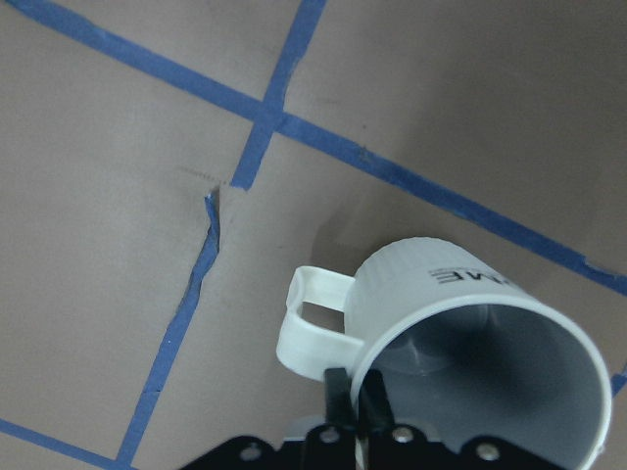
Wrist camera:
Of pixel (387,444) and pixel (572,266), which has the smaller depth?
pixel (387,444)

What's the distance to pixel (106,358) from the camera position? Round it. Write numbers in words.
twenty-six centimetres

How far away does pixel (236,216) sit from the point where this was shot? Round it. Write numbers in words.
twenty-four centimetres

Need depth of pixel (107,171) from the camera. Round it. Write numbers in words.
twenty-three centimetres

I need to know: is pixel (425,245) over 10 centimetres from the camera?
yes

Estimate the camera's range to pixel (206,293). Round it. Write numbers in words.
twenty-five centimetres

